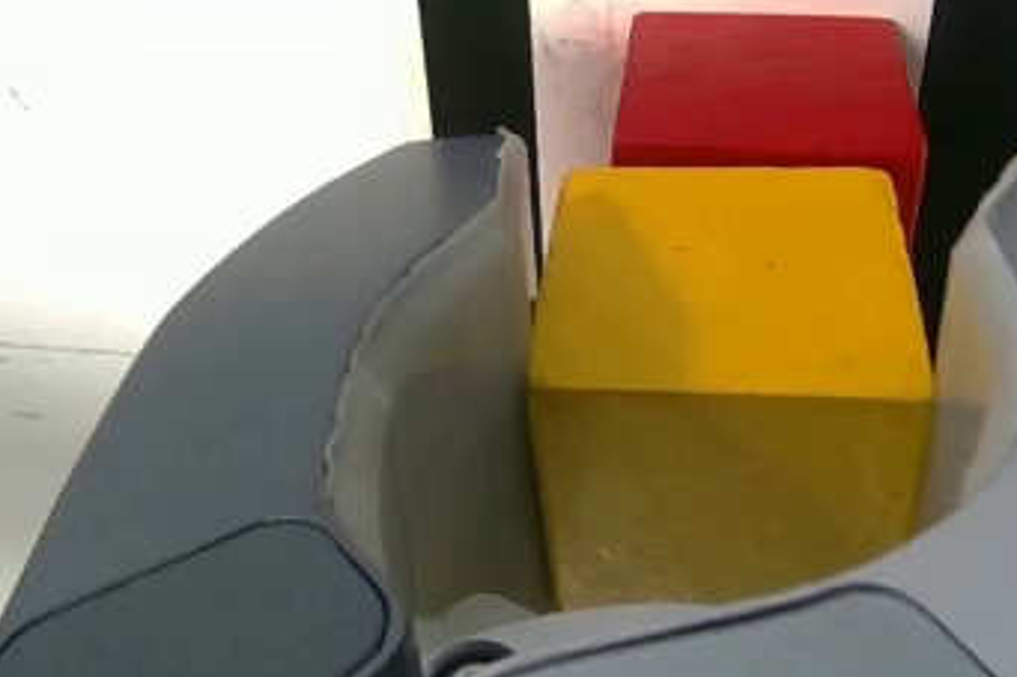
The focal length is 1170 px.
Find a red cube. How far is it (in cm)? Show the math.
Position in the image: (767, 90)
Endpoints: (625, 81), (919, 130)
Span in the image = sqrt((919 - 625)**2 + (130 - 81)**2) = 298 px
Physical span ~ 4.0 cm
Depth = focal length * physical span / span in the image = 1170 * 4.0 / 298 = 15.7 cm
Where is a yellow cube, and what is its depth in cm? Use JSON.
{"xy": [726, 341], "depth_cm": 11.6}
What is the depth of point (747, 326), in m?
0.12
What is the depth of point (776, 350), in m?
0.11
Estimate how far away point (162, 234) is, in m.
0.22
